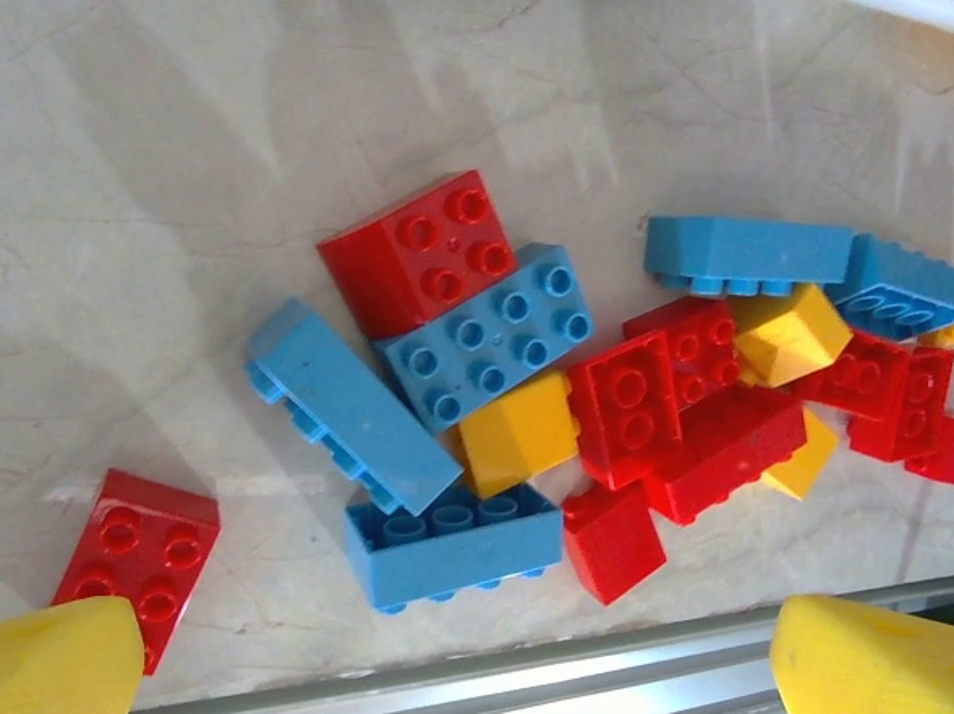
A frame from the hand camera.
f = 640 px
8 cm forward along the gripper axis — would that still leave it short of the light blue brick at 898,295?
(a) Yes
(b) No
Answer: a
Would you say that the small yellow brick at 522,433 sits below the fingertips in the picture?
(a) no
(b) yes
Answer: a
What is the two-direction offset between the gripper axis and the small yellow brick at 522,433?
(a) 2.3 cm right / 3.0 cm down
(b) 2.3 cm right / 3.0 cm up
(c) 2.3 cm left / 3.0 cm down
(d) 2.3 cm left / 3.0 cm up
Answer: a
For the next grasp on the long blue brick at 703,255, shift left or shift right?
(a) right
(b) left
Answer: a
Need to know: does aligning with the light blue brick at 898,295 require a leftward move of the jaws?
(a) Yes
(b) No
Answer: b
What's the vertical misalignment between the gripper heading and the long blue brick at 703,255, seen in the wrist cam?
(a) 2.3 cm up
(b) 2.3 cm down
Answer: a
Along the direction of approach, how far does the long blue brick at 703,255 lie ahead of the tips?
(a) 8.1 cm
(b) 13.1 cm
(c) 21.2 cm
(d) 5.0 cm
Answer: b
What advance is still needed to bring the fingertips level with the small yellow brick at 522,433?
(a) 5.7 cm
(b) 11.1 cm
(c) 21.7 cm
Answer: b
